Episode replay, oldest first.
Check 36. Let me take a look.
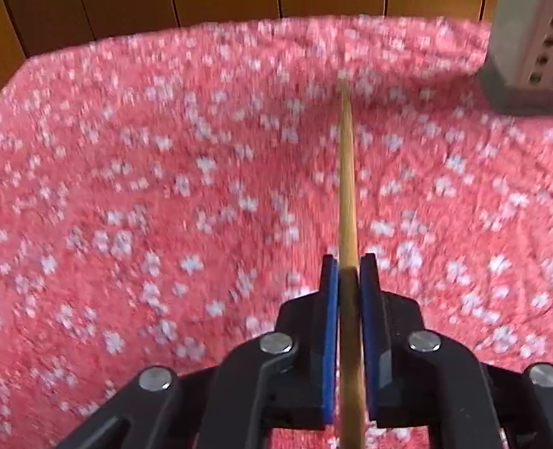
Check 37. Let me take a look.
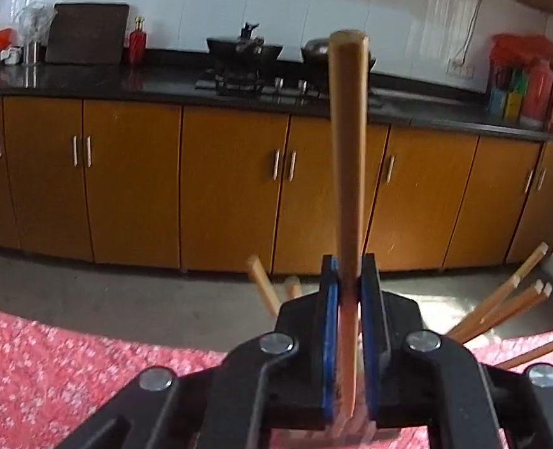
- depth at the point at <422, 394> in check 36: 0.066 m
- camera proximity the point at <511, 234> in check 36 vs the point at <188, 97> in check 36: the point at <511, 234> in check 36
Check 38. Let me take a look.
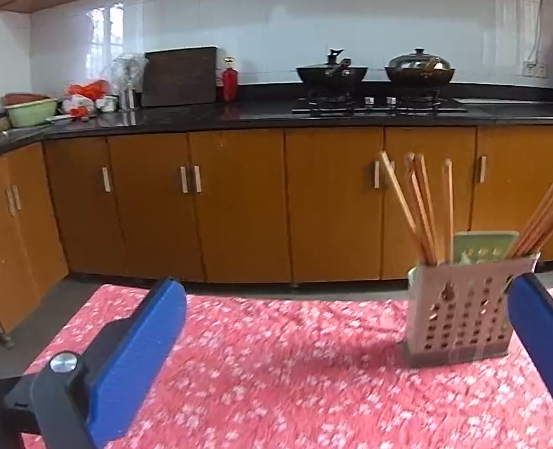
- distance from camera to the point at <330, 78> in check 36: 0.258 m
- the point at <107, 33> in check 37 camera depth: 1.544 m
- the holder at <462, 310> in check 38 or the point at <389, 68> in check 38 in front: the holder at <462, 310> in check 38
